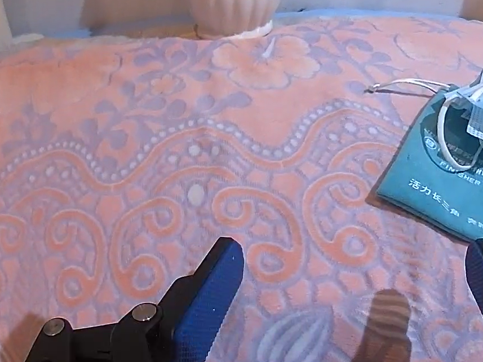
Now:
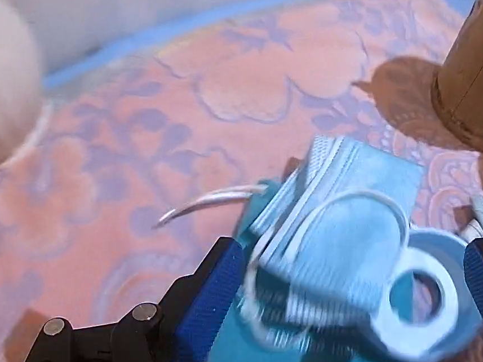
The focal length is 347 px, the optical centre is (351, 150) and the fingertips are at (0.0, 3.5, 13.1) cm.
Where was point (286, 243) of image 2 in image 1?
[471, 95]
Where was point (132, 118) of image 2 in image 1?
[347, 40]
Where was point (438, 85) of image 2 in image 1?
out of view
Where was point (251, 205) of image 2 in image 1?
[437, 94]
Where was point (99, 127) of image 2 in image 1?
[319, 38]
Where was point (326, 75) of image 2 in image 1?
out of view
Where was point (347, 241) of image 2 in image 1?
out of view
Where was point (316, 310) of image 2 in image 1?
out of view
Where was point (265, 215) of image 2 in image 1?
[451, 93]
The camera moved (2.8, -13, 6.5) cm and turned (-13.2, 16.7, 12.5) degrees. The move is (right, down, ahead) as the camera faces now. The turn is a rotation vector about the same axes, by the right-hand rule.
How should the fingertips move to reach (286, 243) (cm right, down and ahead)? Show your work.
Same point in image 1: (471, 95)
Lens distortion: small
Without the rotation = (471, 95) rotated by (13.2, -16.7, -12.5) degrees = (347, -1)
Shift in y = -1 - 243 = -244 px
Pixels from centre = -1 - 150 = -151 px
Depth = (focal length * move down - pixels from centre * move ahead) / shift = (347 * (-13) - (-151) * 6.5) / (-244) = (-4511 - (-981.5)) / (-244) = -3529.5 / (-244) = 14.5 cm
Right of the camera = (x - centre x) * depth / focal length = (286 - 351) * 14.5 / 347 = -2.7 cm
Down from the camera = (y - centre y) * depth / focal length = (243 - 150) * 14.5 / 347 = 3.9 cm
From the fingertips = (right, down, depth) - fingertips = (-2.7, 3.9, 14.5) - (0.0, 3.5, 13.1) = (-2.7, 0.4, 1.4) cm
Between the fingers? maybe
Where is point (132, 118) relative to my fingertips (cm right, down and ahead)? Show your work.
Same point in image 1: (347, 40)
Lens distortion: large, but it has little effect on this depth
Without the rotation = (347, 40) rotated by (13.2, -16.7, -12.5) degrees = (198, -51)
Shift in y = -51 - 118 = -169 px
Pixels from centre = -51 - 150 = -201 px
Depth = (focal length * move down - pixels from centre * move ahead) / shift = (347 * (-13) - (-201) * 6.5) / (-169) = (-4511 - (-1306.5)) / (-169) = -3204.5 / (-169) = 19.0 cm
Right of the camera: about -14.1 cm
Down from the camera: about -2.0 cm
From the fingertips = (right, down, depth) - fingertips = (-14.1, -2.0, 19.0) - (0.0, 3.5, 13.1) = (-14.1, -5.5, 5.9) cm
Between the fingers? no
